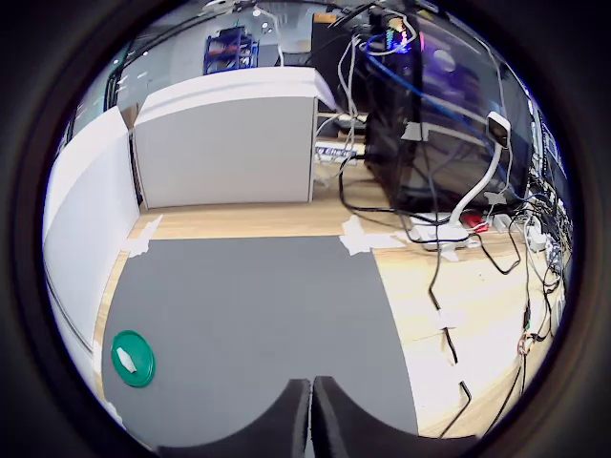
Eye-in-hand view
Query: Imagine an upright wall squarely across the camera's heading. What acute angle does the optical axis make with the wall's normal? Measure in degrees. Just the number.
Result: 37
